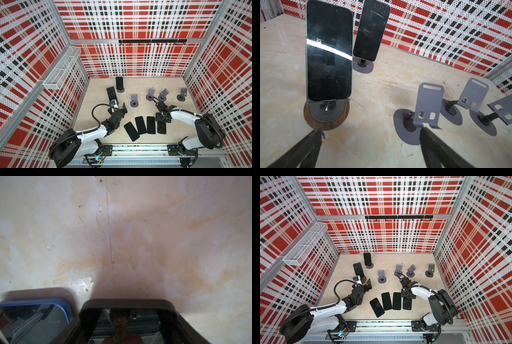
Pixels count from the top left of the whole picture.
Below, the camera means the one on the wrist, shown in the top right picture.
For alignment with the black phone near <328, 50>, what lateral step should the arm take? Left: 6.6 centimeters
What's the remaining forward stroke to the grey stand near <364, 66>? 27.7 centimeters
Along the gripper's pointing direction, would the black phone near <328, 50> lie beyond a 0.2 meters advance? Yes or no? No
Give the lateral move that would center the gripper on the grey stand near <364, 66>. Left: 1.6 centimeters
